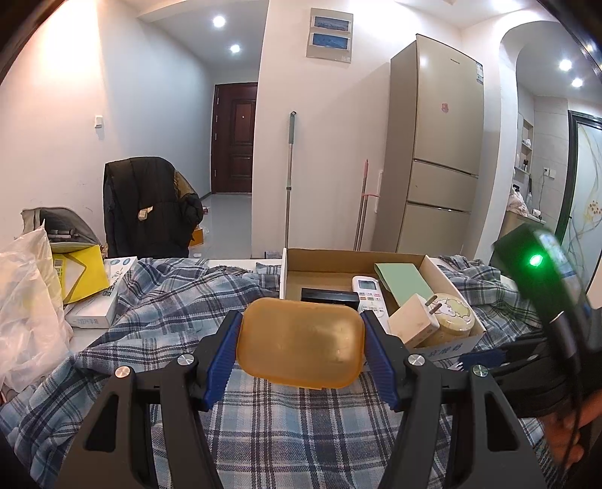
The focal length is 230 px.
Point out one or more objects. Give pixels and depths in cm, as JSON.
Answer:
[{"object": "amber case", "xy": [301, 342], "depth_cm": 10.0}]

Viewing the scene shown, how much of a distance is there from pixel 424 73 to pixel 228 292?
1420 millimetres

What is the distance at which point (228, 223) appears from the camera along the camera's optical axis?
2669 millimetres

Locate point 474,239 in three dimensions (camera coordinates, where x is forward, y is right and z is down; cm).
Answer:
(142.4, 134.8, -11.0)

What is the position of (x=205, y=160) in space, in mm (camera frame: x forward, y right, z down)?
(3585, -1682, -1645)

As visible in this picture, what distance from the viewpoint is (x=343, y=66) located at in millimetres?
1222

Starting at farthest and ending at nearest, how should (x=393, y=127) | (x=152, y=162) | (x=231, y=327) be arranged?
(x=393, y=127), (x=152, y=162), (x=231, y=327)

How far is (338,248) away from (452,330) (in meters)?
1.622

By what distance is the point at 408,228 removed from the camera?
1.257m

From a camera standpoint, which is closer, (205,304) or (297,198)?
(205,304)

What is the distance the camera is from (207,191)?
12.926 feet

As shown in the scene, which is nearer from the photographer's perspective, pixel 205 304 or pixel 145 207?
pixel 205 304

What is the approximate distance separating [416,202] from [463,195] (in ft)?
1.195

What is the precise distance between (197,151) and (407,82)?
3243 millimetres

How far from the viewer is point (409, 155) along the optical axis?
1.130 m

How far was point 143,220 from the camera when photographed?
1083mm

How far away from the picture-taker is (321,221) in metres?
1.718

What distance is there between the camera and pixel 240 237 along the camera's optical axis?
92.09 inches
